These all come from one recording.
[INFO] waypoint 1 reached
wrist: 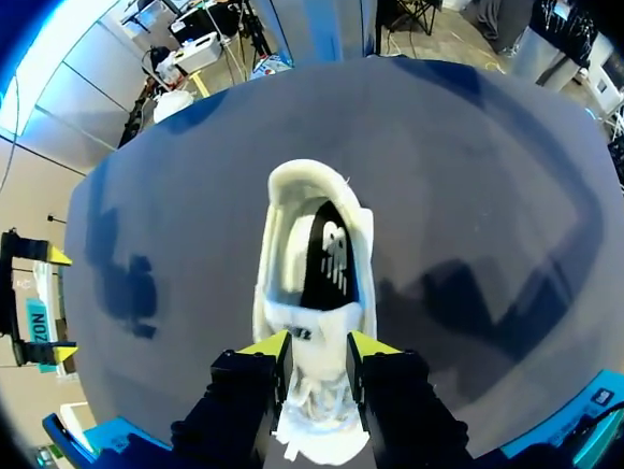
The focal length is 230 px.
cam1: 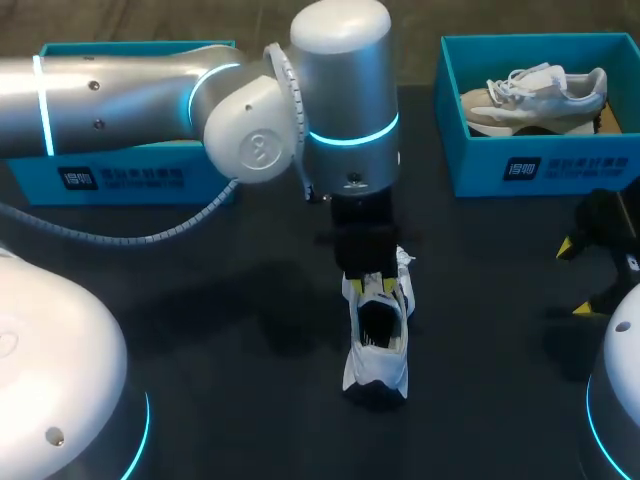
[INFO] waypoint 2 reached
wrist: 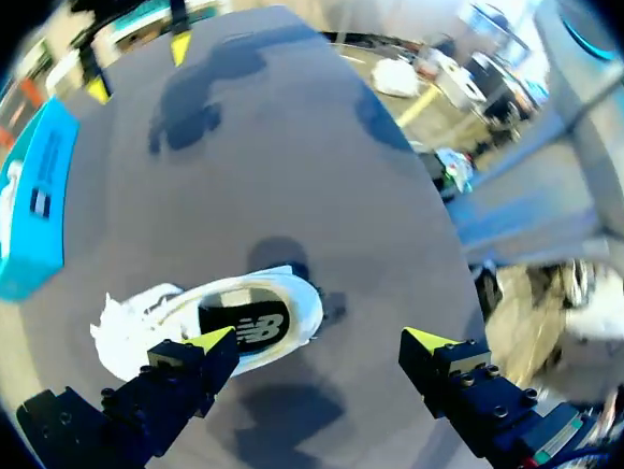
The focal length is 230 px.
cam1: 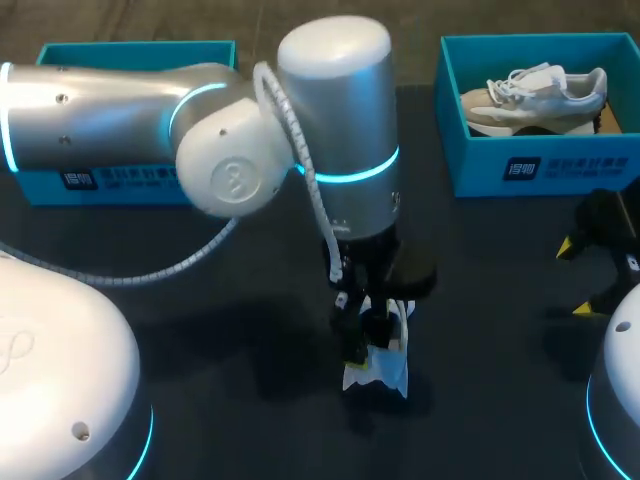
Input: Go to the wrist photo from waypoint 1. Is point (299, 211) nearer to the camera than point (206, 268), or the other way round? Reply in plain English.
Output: Point (299, 211) is closer to the camera.
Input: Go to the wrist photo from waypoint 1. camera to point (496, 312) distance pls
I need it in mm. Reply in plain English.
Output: Point (496, 312) sits about 185 mm away.
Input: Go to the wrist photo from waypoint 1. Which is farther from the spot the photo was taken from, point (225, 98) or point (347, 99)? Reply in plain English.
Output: The farther one is point (225, 98).
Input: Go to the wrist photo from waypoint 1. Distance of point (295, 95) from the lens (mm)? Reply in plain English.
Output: Approximately 287 mm.
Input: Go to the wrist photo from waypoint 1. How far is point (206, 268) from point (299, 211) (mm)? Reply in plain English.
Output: 163 mm or so.
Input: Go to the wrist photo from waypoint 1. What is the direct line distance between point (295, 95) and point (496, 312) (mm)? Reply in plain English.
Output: Just about 388 mm.
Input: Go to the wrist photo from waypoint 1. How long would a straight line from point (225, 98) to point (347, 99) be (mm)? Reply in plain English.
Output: About 206 mm, straight-line.
